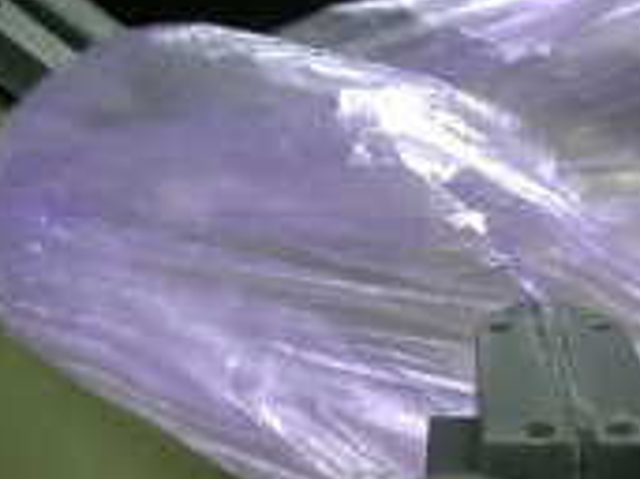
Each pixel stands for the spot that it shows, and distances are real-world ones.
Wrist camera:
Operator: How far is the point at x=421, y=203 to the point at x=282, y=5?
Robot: 1341 millimetres.
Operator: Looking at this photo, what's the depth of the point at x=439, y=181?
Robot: 156 millimetres.
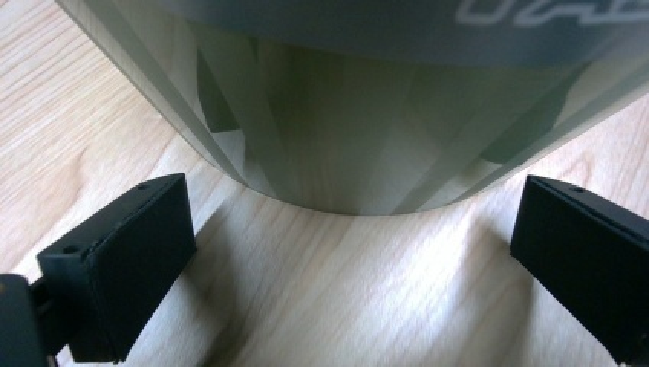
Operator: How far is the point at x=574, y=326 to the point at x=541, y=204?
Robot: 39 millimetres.
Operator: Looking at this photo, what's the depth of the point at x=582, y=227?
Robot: 67 millimetres.
